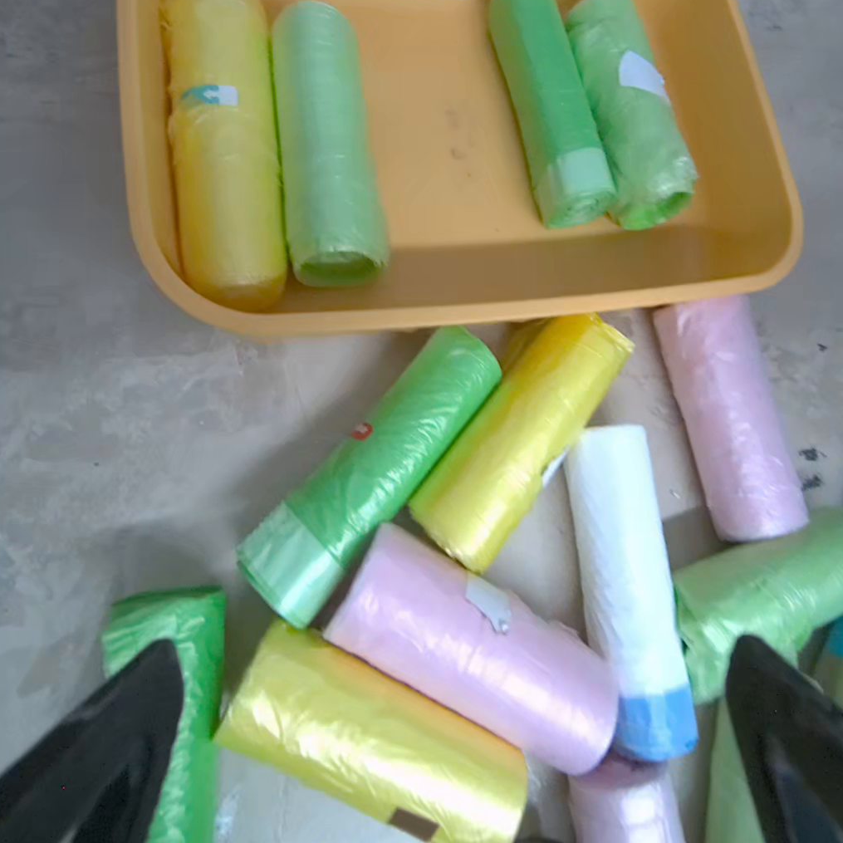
Along the line the hand is pointing, how far ahead of the fingertips does the yellow roll at pixel (321, 716) lie? Give it in cm. 7.0 centimetres
aligned with the green roll at pixel (337, 235) within 2 centimetres? (yes/no) no
tool tip to the pink roll at pixel (426, 622), distance please
Give it in cm. 14.5 centimetres
How far should the hand move laterally to line up with the yellow roll at pixel (321, 716)? Give it in cm. 5.3 centimetres left
The green roll at pixel (337, 235) is how far from the camera? Give it in cm. 25.8 centimetres
